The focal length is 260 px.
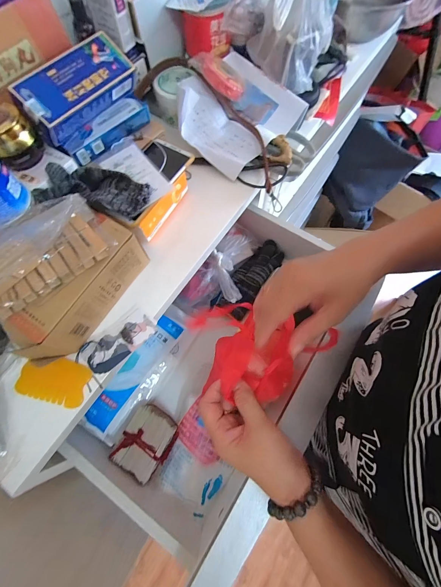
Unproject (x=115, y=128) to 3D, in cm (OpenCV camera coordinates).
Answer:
(-15.7, -24.7, 38.8)

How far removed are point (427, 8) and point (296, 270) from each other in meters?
1.09

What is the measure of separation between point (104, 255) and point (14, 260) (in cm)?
9.3

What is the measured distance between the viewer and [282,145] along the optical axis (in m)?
0.45

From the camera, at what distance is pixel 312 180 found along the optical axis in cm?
95.2

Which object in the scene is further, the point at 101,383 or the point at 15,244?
the point at 101,383

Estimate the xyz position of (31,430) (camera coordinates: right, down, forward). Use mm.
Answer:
(-228, 165, 312)

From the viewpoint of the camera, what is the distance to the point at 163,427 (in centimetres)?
41.8

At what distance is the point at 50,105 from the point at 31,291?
0.24 metres

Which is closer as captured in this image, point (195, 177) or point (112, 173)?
point (112, 173)

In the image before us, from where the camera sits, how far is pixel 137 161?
38.1cm

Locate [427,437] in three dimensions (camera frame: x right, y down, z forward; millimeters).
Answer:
(152, 106, 190)

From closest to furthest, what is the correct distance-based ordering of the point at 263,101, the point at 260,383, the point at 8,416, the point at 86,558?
the point at 260,383 → the point at 8,416 → the point at 86,558 → the point at 263,101

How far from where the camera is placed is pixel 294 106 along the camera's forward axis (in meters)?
0.45

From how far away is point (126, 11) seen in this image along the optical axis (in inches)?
15.51

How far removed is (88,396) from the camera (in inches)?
13.07

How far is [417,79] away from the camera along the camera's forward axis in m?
1.20

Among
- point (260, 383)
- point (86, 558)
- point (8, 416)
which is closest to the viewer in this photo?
point (260, 383)

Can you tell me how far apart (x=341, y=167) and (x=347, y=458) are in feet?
3.49

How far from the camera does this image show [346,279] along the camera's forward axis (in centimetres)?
24.1

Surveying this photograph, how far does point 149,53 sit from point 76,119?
211 mm

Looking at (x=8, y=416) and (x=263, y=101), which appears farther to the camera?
(x=263, y=101)

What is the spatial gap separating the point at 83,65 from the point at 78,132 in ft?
0.26
